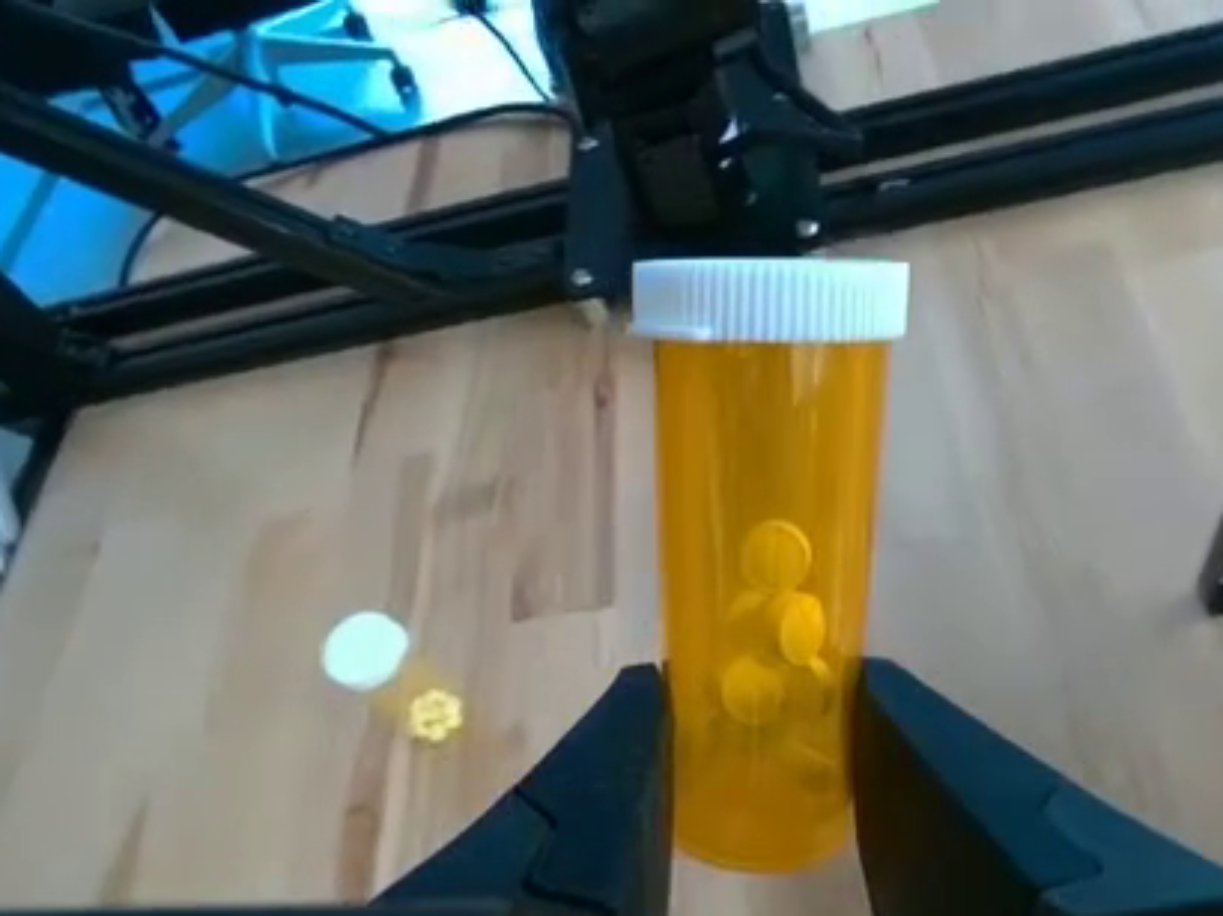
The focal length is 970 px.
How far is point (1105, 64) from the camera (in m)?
0.455
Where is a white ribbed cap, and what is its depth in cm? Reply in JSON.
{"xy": [717, 299], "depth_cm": 8.7}
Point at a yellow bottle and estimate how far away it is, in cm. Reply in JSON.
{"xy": [777, 329], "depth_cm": 8.7}
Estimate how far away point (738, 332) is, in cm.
8.8
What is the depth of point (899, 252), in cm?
44.5
